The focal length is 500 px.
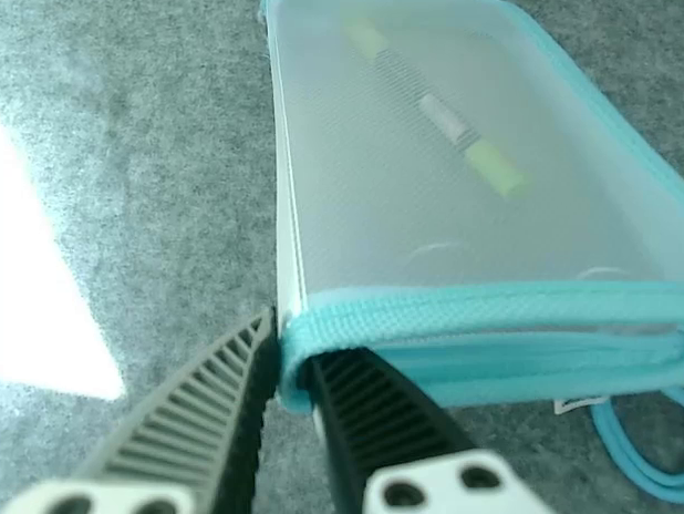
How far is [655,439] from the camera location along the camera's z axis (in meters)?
0.200

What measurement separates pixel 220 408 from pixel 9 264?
7.06 inches

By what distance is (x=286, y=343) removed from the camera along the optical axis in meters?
0.118

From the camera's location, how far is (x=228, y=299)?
0.215 meters

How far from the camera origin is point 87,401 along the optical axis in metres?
0.206

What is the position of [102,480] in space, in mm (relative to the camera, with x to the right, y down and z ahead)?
(-36, 34, 76)

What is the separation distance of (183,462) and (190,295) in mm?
141

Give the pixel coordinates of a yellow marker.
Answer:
[439, 114]

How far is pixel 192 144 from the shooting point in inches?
9.15

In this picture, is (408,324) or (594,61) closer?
(408,324)

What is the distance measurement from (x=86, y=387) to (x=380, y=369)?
0.511 ft

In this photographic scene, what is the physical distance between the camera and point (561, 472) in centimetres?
19.8

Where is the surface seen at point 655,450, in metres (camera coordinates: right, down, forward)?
(0.125, 0.077, 0.199)

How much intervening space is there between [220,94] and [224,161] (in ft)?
0.112

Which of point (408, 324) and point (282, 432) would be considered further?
point (282, 432)

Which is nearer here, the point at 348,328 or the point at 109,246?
the point at 348,328

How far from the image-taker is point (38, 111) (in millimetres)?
239

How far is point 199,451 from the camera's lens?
0.275 feet
